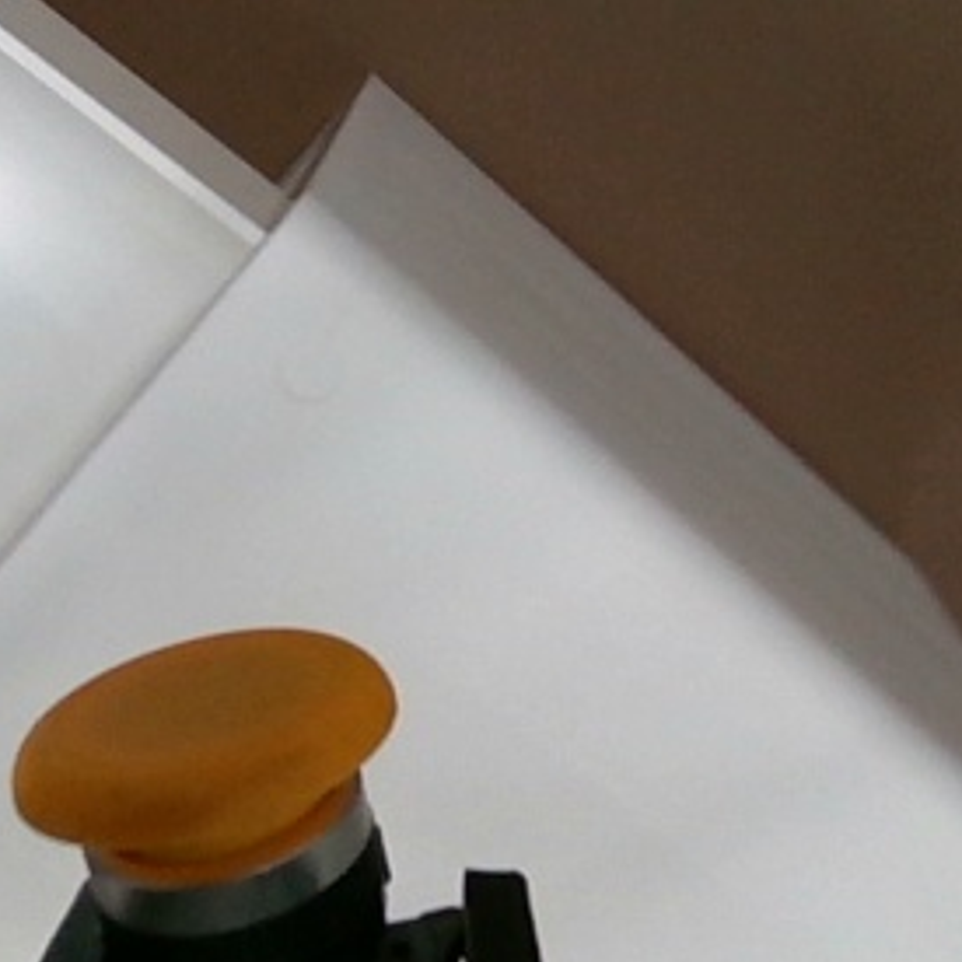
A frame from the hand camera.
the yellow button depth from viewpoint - 12.9 cm
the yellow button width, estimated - 3.8 cm
